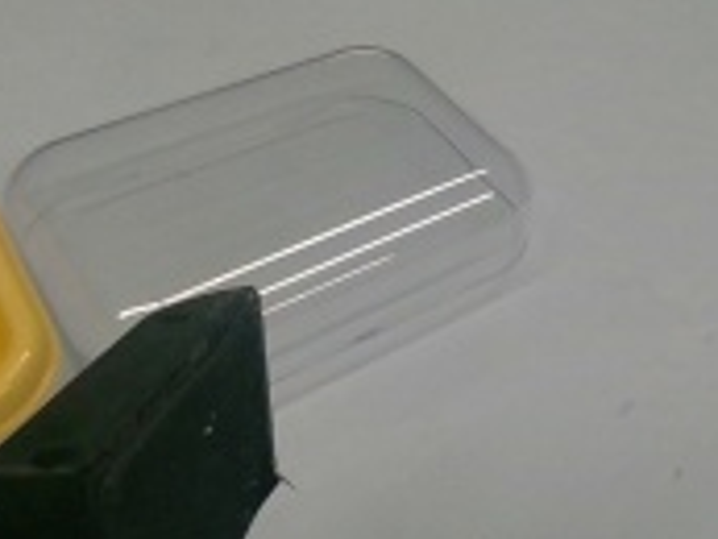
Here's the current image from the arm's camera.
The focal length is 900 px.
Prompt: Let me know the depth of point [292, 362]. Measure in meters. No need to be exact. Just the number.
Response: 0.30

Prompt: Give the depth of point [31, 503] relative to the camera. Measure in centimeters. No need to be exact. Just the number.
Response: 7

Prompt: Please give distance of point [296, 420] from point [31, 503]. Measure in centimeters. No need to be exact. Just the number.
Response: 22

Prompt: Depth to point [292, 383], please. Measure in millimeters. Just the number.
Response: 297

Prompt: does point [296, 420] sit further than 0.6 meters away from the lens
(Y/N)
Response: N

